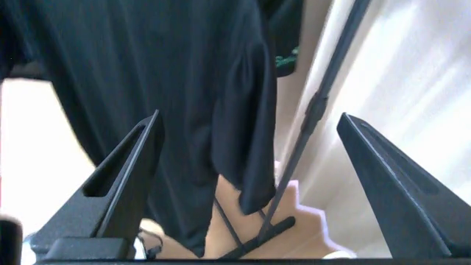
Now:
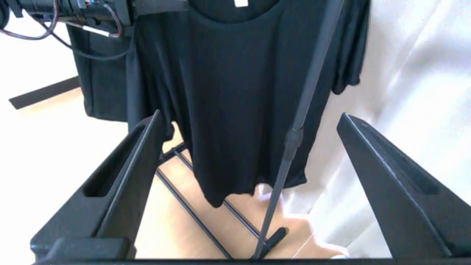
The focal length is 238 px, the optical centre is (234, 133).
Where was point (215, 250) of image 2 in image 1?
[222, 222]
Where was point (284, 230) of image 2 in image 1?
[293, 220]
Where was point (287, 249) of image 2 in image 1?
[292, 238]
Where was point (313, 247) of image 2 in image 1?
[321, 242]
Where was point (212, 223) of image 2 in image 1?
[223, 196]
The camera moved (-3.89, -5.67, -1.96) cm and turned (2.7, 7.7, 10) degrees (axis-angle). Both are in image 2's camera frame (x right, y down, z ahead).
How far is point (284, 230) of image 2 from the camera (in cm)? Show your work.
Same point in image 1: (293, 220)
Lens distortion: small
With the camera's turn undone = (293, 220) rotated by (-2.7, -7.7, -10) degrees = (276, 221)
Disparity in y = 221 - 230 = -9 px, too small to triangulate
Estimated depth ≈ 112.7 cm
